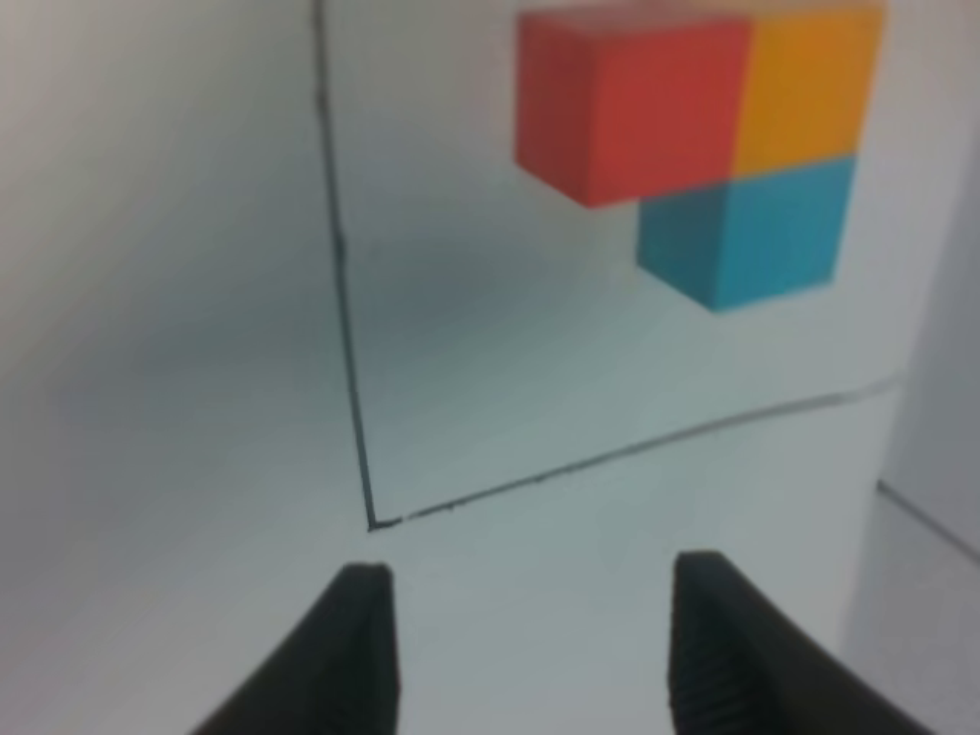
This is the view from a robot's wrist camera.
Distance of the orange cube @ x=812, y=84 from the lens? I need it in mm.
The orange cube @ x=812, y=84 sits about 226 mm away.
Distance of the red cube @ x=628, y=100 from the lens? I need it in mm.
The red cube @ x=628, y=100 sits about 206 mm away.
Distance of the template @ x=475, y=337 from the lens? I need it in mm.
The template @ x=475, y=337 sits about 253 mm away.
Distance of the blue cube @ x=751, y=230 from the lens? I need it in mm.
The blue cube @ x=751, y=230 sits about 242 mm away.
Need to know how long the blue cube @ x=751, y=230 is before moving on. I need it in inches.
around 2.2 in
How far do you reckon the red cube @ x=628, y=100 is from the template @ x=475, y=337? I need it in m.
The distance is about 0.077 m.
